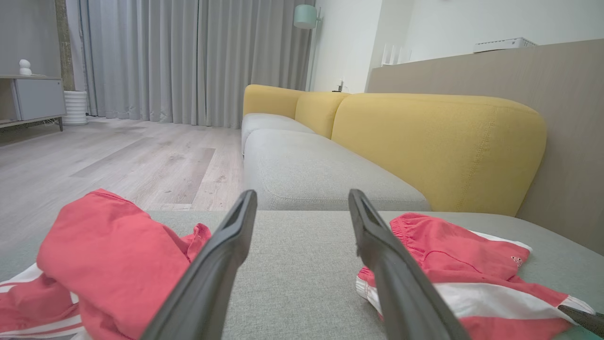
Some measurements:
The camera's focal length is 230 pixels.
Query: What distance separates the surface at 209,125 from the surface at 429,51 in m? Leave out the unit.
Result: 2.95
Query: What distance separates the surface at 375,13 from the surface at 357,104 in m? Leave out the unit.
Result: 0.96
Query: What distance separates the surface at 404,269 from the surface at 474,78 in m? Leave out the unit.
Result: 1.27
